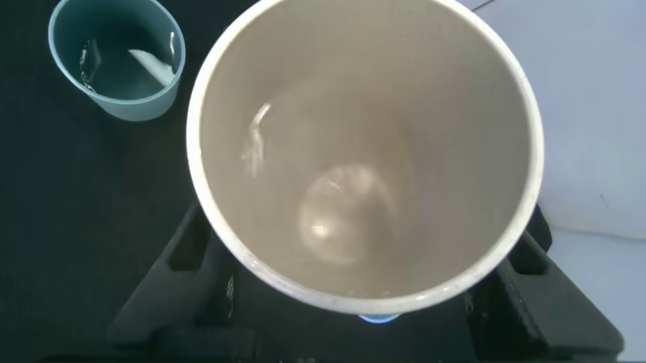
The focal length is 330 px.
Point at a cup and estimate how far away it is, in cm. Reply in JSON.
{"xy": [363, 121], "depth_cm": 12.9}
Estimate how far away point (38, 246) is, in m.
0.260
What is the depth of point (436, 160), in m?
0.114
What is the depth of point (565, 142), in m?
0.439
